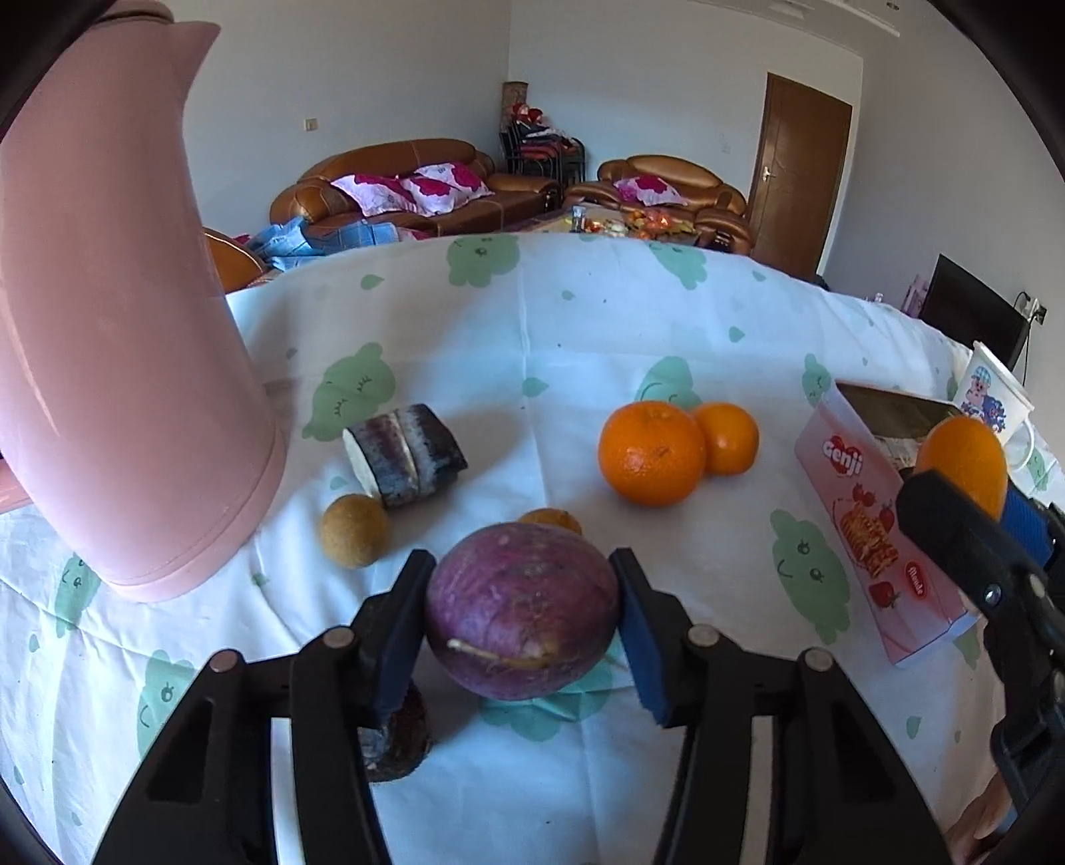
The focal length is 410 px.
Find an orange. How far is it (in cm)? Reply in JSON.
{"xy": [652, 448], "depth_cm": 15.3}
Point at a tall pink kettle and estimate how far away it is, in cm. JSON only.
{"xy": [175, 446], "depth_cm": 11.0}
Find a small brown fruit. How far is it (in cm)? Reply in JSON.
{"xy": [353, 533], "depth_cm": 13.1}
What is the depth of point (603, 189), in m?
2.777
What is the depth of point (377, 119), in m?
2.045
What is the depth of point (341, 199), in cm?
176.5
